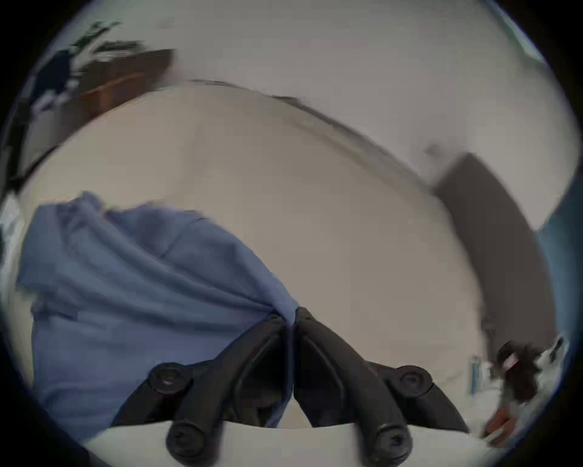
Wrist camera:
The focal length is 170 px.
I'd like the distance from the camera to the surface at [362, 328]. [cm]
22.0 cm
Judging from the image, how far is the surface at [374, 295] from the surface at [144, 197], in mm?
419 mm
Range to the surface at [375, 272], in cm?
29.2 cm
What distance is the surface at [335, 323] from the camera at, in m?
0.212 m
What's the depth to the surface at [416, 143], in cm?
90.5 cm
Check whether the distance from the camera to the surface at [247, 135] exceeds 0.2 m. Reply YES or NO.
YES
